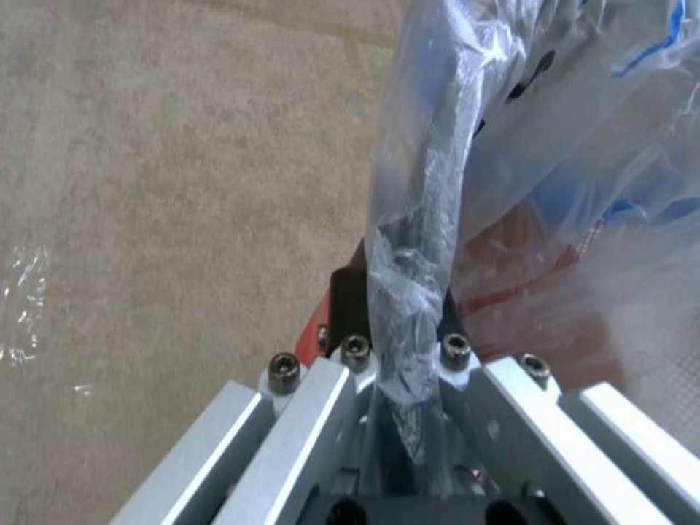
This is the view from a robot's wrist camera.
range to the point at (599, 281) = 193 millimetres
Euclidean distance the point at (84, 263) to the point at (170, 338) = 137 millimetres
farthest of the point at (585, 293) and the point at (170, 338) = the point at (170, 338)
straight-line distance the point at (47, 294) to the point at (152, 317) = 121 millimetres
